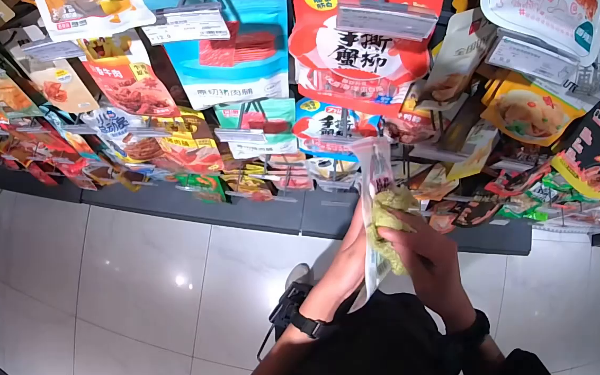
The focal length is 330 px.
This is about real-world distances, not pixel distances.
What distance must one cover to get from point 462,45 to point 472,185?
2.215ft

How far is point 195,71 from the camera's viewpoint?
43.3cm

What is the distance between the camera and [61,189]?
1530 millimetres

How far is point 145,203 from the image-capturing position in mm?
1451

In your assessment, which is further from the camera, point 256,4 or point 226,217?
point 226,217

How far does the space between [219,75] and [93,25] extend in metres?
0.223

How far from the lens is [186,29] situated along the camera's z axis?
0.857 ft

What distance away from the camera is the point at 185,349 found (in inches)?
58.15

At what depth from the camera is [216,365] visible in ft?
4.779

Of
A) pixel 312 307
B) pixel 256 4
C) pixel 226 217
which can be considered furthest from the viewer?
pixel 226 217

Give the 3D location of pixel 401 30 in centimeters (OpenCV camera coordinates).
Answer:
(9.4, -13.5, 25.3)

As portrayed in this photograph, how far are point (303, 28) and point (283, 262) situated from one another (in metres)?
1.350

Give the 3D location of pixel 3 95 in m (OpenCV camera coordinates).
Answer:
(-0.626, -0.209, 0.464)

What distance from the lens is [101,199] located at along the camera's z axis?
149.7 centimetres

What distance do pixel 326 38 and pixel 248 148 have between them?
0.448 metres

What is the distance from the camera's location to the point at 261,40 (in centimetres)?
39.7

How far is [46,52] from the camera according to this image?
10.94 inches

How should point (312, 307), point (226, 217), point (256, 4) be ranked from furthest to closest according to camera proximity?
1. point (226, 217)
2. point (312, 307)
3. point (256, 4)

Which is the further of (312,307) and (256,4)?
(312,307)

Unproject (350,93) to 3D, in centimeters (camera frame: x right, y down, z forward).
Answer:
(8.1, -14.5, 49.0)

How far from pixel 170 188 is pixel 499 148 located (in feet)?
4.311

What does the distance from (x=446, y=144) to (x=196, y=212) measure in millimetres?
1101
